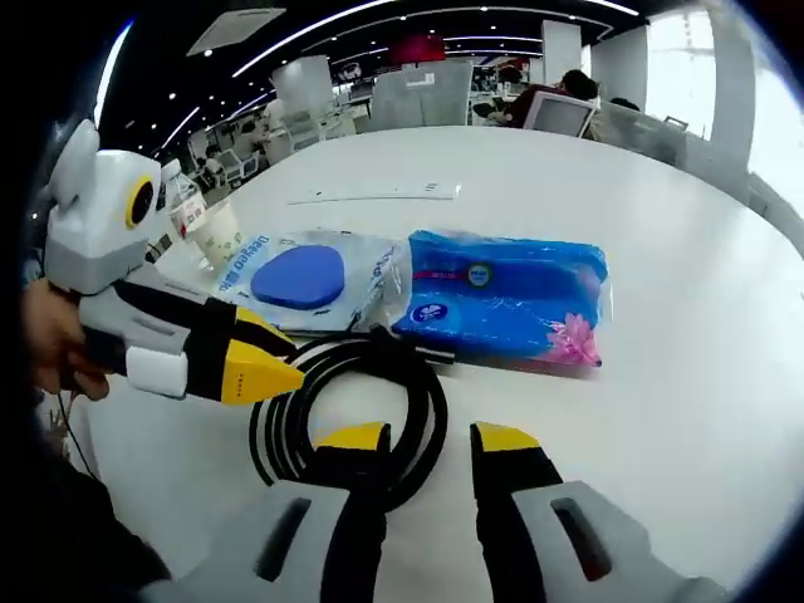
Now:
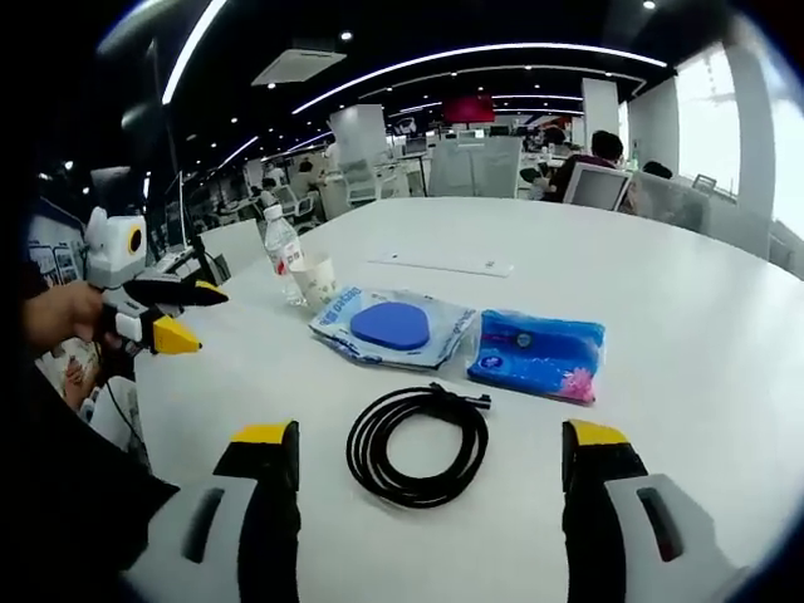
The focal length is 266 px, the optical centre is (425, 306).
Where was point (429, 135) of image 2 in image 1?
[376, 79]
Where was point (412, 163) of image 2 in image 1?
[359, 108]
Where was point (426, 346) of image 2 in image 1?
[338, 299]
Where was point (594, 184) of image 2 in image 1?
[556, 114]
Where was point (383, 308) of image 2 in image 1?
[291, 255]
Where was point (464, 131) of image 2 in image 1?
[412, 69]
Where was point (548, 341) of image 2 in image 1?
[518, 274]
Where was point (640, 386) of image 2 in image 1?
[651, 339]
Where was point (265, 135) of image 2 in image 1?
[206, 104]
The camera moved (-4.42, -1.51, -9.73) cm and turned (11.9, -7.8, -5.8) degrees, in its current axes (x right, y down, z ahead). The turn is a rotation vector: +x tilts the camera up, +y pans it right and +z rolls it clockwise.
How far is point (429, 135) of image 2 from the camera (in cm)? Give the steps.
Match in image 1: (376, 79)
Lens distortion: too large to triangulate
Depth ≈ 333.4 cm
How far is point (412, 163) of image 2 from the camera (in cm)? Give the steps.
Match in image 1: (359, 108)
Lens distortion: too large to triangulate
Depth ≈ 363.1 cm
